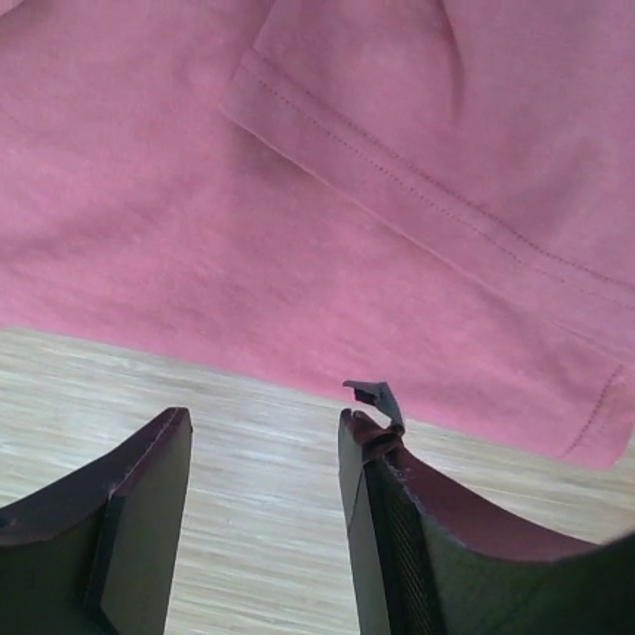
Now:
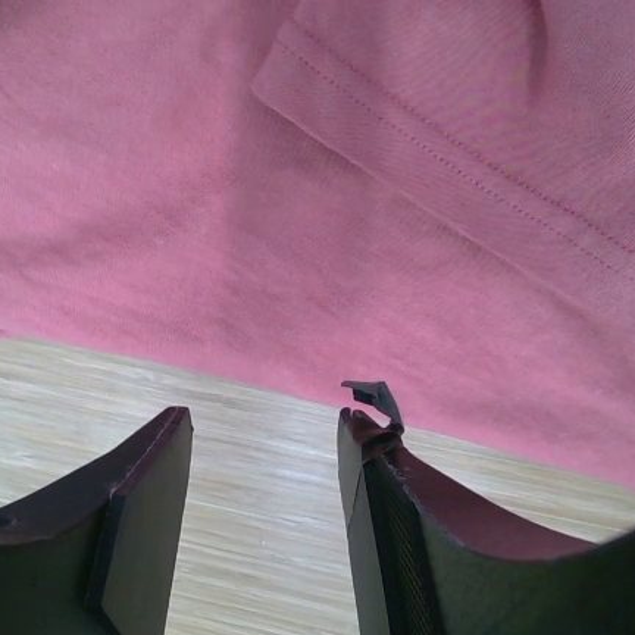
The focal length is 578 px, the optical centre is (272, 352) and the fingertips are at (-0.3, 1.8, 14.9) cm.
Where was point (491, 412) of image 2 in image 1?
[430, 391]
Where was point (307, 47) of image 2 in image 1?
[266, 72]
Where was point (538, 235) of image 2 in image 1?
[463, 235]
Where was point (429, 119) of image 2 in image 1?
[371, 135]
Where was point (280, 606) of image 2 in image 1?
[245, 584]
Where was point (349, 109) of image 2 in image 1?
[302, 125]
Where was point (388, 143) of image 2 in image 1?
[336, 154]
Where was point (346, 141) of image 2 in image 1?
[300, 152]
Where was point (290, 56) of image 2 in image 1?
[251, 79]
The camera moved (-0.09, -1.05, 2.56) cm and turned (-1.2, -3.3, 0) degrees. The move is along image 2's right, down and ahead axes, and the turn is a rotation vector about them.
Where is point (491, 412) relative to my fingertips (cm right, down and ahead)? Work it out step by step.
Same point in image 1: (430, 391)
Lens distortion: small
With the camera's turn undone = (430, 391) rotated by (1.2, 3.3, 0) degrees = (466, 379)
Shift in y = 379 - 412 = -33 px
Pixels from centre = 379 - 352 = 27 px
Depth = (focal length * move down - pixels from centre * move ahead) / shift = (578 * (-1.05) - 27 * 2.56) / (-33) = (-606.9 - 69.12) / (-33) = -676.02 / (-33) = 20.5 cm
Right of the camera = (x - centre x) * depth / focal length = (491 - 272) * 20.5 / 578 = 7.8 cm
Down from the camera = (y - centre y) * depth / focal length = (412 - 352) * 20.5 / 578 = 2.1 cm
Offset = (right, down, depth) - fingertips = (7.8, 2.1, 20.5) - (-0.3, 1.8, 14.9) = (8.1, 0.3, 5.6) cm
Between the fingers? no
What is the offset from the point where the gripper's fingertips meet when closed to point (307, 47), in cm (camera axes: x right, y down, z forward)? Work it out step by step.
Same point in image 1: (266, 72)
Lens distortion: small
With the camera's turn undone = (266, 72) rotated by (1.2, 3.3, 0) degrees = (299, 57)
Shift in y = 57 - 47 = 10 px
Pixels from centre = 57 - 352 = -295 px
Depth = (focal length * move down - pixels from centre * move ahead) / shift = (578 * (-1.05) - (-295) * 2.56) / 10 = (-606.9 - (-755.2)) / 10 = 148.3 / 10 = 14.8 cm
Right of the camera = (x - centre x) * depth / focal length = (307 - 272) * 14.8 / 578 = 0.9 cm
Down from the camera = (y - centre y) * depth / focal length = (47 - 352) * 14.8 / 578 = -7.8 cm
Offset = (right, down, depth) - fingertips = (0.9, -7.8, 14.8) - (-0.3, 1.8, 14.9) = (1.2, -9.6, -0.1) cm
Between the fingers? no
